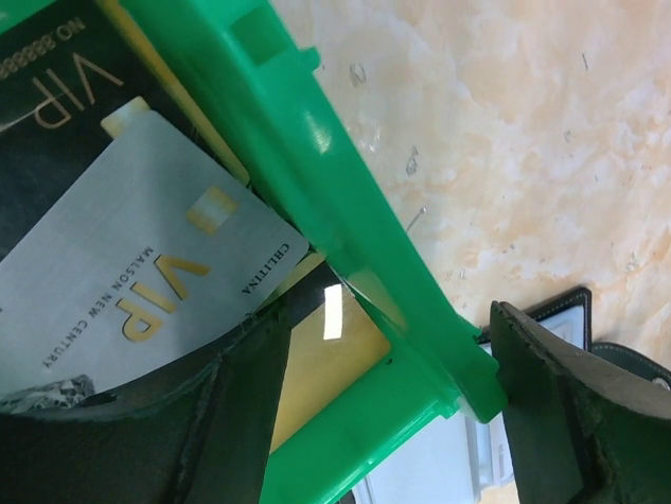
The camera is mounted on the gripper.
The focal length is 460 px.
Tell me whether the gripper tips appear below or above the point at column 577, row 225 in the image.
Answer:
Below.
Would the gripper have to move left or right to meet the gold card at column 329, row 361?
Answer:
Left.
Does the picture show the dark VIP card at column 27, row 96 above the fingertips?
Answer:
Yes.
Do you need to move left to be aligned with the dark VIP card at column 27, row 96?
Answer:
Yes.
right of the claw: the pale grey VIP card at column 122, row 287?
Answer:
No.
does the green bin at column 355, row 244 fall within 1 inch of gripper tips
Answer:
No.
